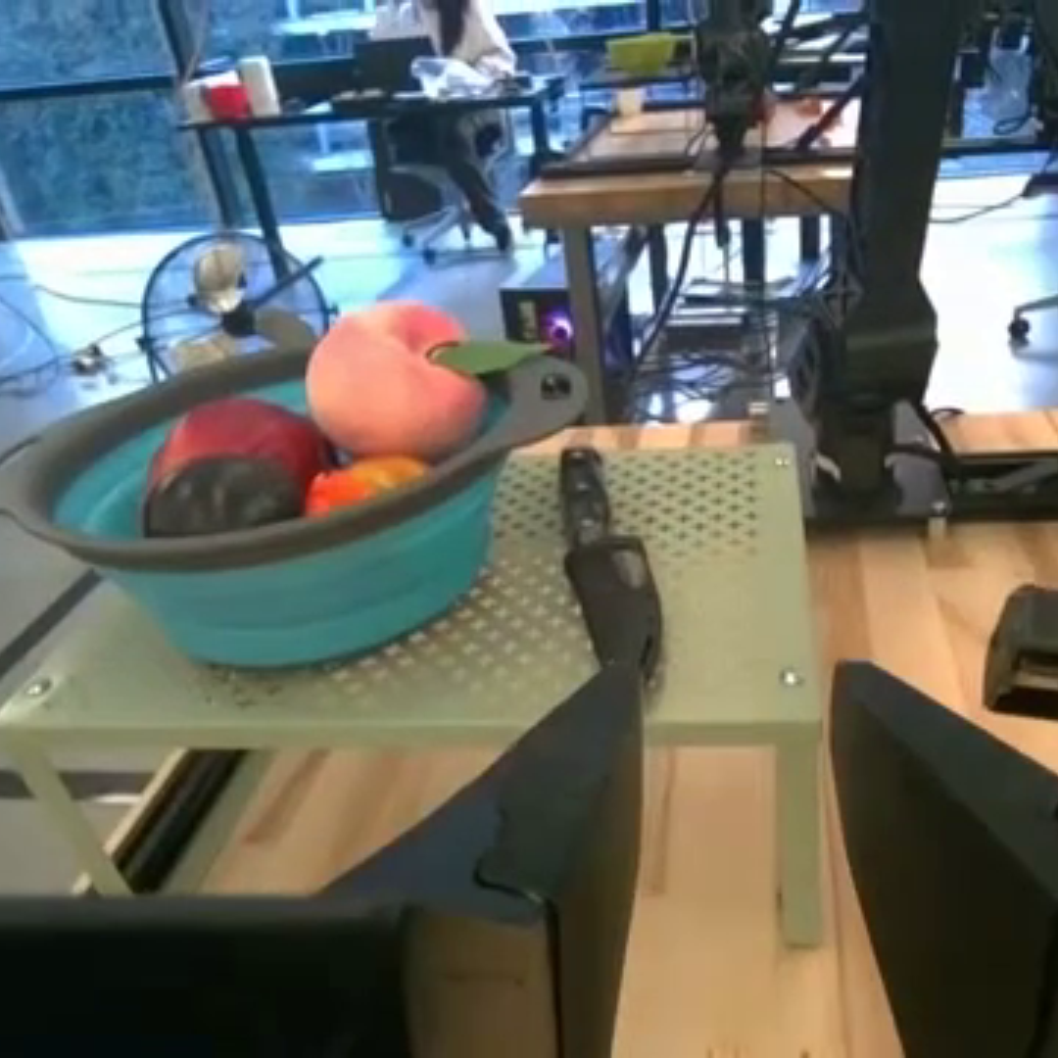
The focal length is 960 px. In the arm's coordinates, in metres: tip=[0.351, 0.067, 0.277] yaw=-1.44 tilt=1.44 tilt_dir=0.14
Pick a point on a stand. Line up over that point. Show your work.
Stand: at (454, 636)
Going straight down, the gripper lands: below the image
Offset right in the image ≈ -0.110 m
Offset up in the image ≈ 0.233 m
Image right, in the arm's axes = (cos(yaw), sin(yaw)) = (cos(-1.44), sin(-1.44)) = (0.130, -0.991)
Image up, in the arm's axes = (-sin(yaw), cos(yaw)) = (0.991, 0.130)
Move = offset right × image right + offset up × image up = -0.110 × (0.130, -0.991) + 0.233 × (0.991, 0.130) = (0.217, 0.139) m
Target = tip + move = (0.351, 0.067) + (0.217, 0.139) = (0.568, 0.206) m
Distance to move = √(0.217² + 0.139²) = 0.258 m
Lined up before the move (within 0.02 m)? 0.258 ≥ 0.02, so no
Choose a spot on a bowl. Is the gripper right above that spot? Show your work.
Bowl: at (321, 598)
Going straight down, the gripper lands: below the image
Offset right in the image ≈ -0.142 m
Offset up in the image ≈ 0.200 m
Image right, in the arm's axes = (cos(yaw), sin(yaw)) = (cos(-1.44), sin(-1.44)) = (0.130, -0.991)
Image up, in the arm's axes = (-sin(yaw), cos(yaw)) = (0.991, 0.130)
Move = offset right × image right + offset up × image up = -0.142 × (0.130, -0.991) + 0.200 × (0.991, 0.130) = (0.180, 0.167) m
Target = tip + move = (0.351, 0.067) + (0.180, 0.167) = (0.531, 0.234) m
Distance to move = √(0.180² + 0.167²) = 0.246 m
Lined up (within 0.02 m)? 0.246 ≥ 0.02, so no
